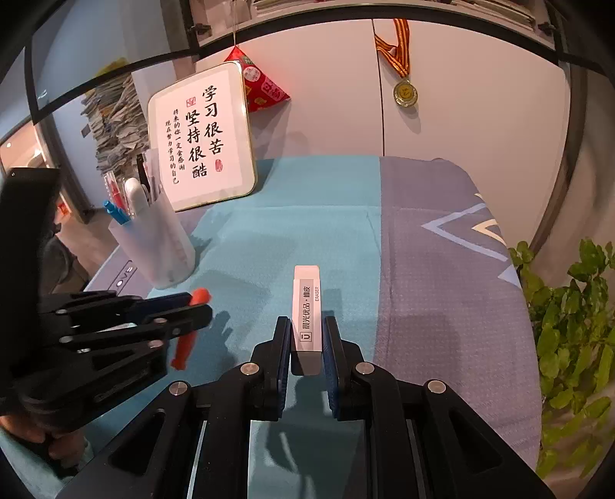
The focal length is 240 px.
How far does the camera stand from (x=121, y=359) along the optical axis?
77 mm

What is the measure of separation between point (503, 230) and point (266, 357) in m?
0.780

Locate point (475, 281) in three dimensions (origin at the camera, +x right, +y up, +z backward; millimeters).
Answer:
(160, -18, -181)

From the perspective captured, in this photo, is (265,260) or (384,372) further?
(265,260)

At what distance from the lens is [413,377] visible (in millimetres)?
139

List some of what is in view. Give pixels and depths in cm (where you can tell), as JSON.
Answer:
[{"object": "pen", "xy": [188, 338]}, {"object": "white eraser", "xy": [306, 307], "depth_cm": 12.7}]

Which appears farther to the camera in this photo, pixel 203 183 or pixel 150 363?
pixel 203 183

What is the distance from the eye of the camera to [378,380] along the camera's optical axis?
0.072 metres

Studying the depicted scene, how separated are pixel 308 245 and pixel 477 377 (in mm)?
204

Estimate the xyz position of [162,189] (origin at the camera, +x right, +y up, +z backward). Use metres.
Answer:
(-0.147, 0.075, -0.203)

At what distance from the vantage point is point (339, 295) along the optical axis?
0.200 m

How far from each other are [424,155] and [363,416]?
615mm

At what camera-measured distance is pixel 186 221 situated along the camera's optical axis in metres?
0.337

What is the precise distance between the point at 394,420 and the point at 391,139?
1.999 ft

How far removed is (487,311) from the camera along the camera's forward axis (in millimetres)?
158

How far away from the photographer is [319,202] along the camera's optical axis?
0.306 meters

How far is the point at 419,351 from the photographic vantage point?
151mm
